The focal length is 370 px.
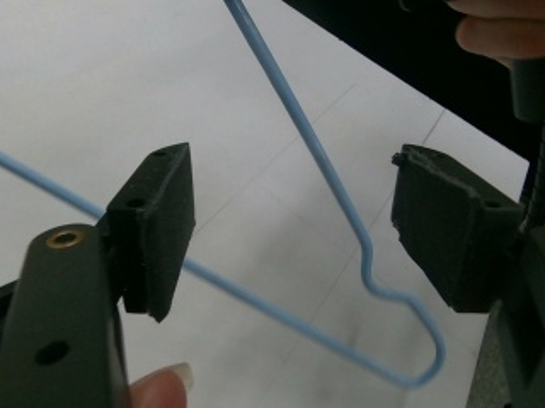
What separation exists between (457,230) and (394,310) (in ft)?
0.60

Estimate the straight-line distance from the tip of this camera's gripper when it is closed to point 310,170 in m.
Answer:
0.20

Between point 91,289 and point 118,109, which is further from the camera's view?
point 118,109

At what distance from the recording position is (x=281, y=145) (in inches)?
12.11

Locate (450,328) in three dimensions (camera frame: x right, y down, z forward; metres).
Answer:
(0.124, 0.087, 0.257)

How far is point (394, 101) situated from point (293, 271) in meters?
0.24

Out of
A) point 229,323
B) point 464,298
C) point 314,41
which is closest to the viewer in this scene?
point 464,298

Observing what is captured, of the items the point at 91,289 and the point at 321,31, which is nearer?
the point at 91,289

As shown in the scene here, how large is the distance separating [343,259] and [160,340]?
5.22 inches

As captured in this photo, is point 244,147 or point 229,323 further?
point 244,147

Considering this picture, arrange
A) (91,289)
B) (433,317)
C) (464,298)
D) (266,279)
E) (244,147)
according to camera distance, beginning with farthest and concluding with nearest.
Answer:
(244,147)
(433,317)
(266,279)
(464,298)
(91,289)

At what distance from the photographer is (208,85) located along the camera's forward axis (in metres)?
0.32

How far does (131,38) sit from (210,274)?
0.759 ft

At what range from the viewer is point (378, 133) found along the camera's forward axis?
1.158 feet

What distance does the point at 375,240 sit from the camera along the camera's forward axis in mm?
281

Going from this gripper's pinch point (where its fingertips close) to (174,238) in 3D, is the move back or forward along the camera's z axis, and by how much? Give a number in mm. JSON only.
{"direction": "back", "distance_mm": 17}

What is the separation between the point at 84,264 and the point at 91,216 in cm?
17.6

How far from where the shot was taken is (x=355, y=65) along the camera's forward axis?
40.6cm

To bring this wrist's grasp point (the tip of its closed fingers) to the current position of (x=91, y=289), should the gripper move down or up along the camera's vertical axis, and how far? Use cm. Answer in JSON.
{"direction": "down", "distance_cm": 1.9}

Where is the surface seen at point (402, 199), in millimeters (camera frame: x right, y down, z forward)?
(38, -1, 109)

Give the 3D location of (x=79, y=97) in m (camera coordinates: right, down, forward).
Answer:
(-0.143, -0.079, 0.272)

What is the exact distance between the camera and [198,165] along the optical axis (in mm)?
271

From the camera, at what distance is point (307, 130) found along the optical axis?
325 millimetres

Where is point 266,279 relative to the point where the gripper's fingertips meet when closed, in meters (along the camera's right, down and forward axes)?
(-0.008, 0.053, 0.130)

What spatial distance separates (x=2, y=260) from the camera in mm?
196

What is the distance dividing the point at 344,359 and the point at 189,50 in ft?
0.95

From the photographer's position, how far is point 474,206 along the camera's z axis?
80mm
